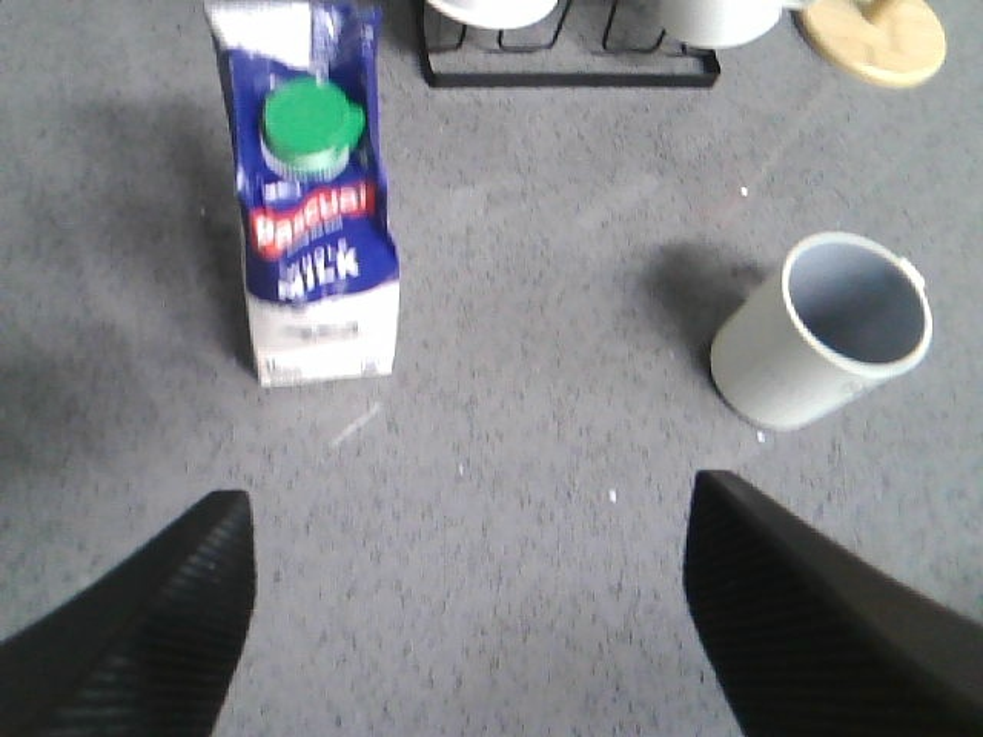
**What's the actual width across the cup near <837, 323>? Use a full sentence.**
The cup near <837, 323> is approximately 8.1 cm in width.

